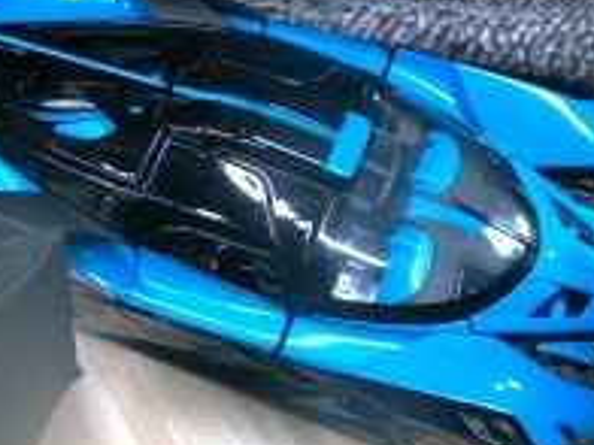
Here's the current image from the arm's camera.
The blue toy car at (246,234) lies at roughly 96 mm from the camera.
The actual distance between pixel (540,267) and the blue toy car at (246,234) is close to 45 mm.
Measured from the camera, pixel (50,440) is 108 mm away.
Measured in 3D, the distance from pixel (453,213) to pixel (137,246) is 48 mm.
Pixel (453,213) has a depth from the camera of 102 mm.
